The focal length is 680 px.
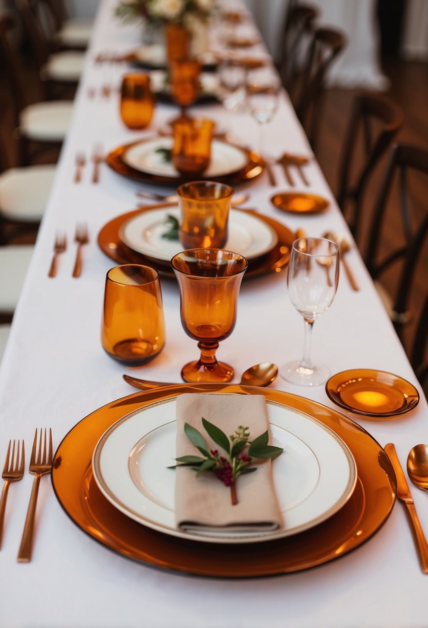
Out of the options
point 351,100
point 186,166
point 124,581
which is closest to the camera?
point 124,581

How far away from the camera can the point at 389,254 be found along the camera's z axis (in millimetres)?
3131

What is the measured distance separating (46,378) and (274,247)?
51cm

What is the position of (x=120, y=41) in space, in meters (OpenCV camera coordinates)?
(-0.43, -1.25, 3.13)

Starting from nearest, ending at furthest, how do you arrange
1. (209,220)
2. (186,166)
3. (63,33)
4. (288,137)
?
1. (209,220)
2. (186,166)
3. (288,137)
4. (63,33)

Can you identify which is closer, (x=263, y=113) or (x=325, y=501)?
(x=325, y=501)

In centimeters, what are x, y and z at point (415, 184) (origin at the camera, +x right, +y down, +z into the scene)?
(113, -73, 383)

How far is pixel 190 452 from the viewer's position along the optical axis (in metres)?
0.72

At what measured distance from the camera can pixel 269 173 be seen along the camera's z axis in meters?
1.69

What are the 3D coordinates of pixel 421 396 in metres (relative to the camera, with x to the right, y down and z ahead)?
(0.28, 0.11, 0.92)

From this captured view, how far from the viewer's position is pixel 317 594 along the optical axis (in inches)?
25.1

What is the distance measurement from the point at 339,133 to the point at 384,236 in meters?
1.62

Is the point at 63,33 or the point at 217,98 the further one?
the point at 63,33

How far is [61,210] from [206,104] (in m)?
1.04

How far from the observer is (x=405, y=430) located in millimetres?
854

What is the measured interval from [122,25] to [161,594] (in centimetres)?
321

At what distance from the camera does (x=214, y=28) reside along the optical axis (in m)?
3.45

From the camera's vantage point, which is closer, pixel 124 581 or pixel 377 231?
pixel 124 581

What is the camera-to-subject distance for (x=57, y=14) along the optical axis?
14.2 ft

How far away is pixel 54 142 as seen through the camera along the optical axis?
2914 mm

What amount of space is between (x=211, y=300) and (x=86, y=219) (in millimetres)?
641

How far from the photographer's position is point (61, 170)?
170 centimetres

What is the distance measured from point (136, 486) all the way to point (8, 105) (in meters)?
4.75
